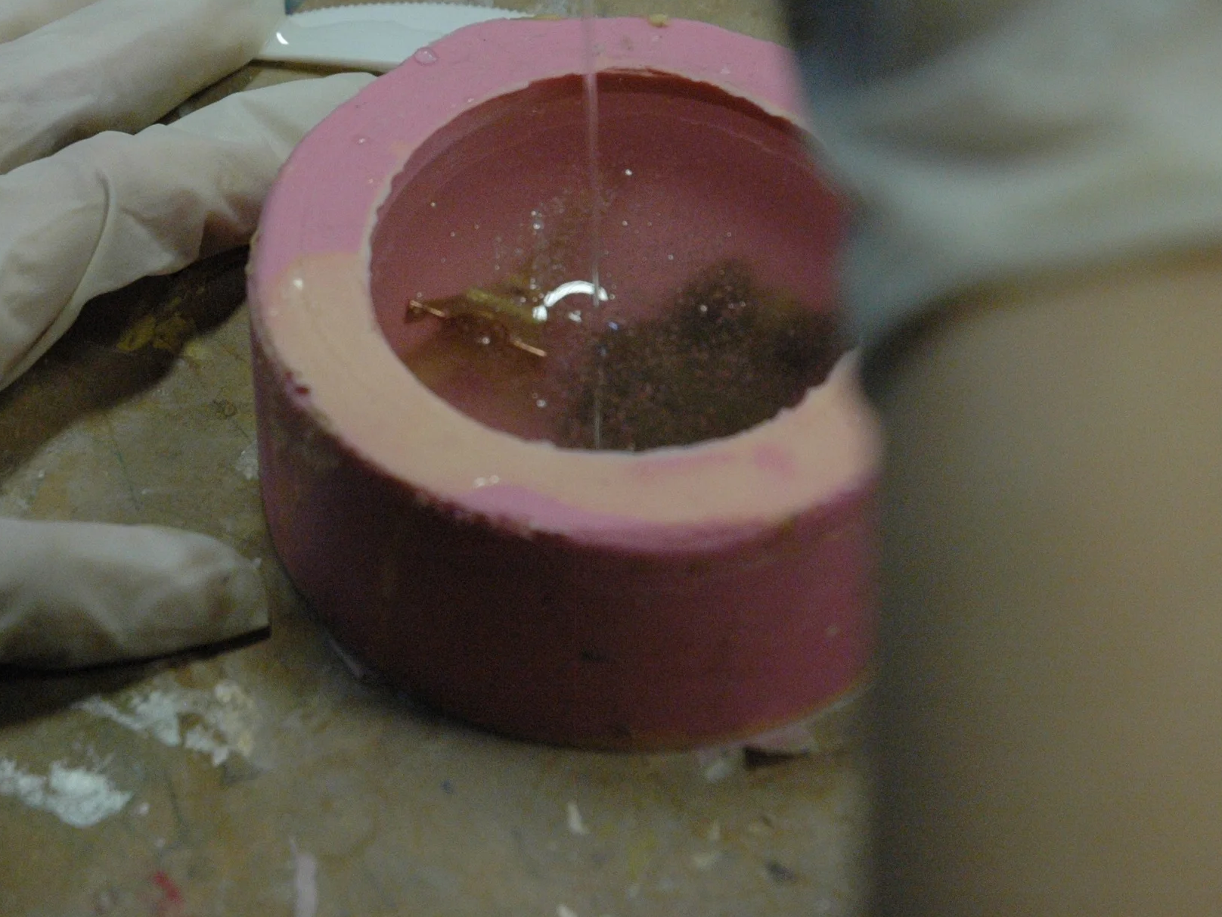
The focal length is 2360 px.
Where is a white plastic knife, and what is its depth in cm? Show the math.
Location: (368, 33)
Endpoints: (258, 51), (523, 14)
Size in pixels = sqrt((523 - 258)^2 + (51 - 14)^2) = 268 px
Real size ≈ 5.1 cm
Distance from the camera = focal length * real size / size in pixels = 2360 * 5.1 / 268 = 44.9 cm
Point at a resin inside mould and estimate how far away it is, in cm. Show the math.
Location: (661, 264)
Endpoints: (370, 264), (831, 268)
Size in pixels = sqrt((831 - 370)^2 + (268 - 264)^2) = 461 px
Real size ≈ 7.6 cm
Distance from the camera = focal length * real size / size in pixels = 2360 * 7.6 / 461 = 38.9 cm
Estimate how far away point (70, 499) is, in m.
0.391
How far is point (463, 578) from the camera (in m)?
0.336
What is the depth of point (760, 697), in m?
0.350
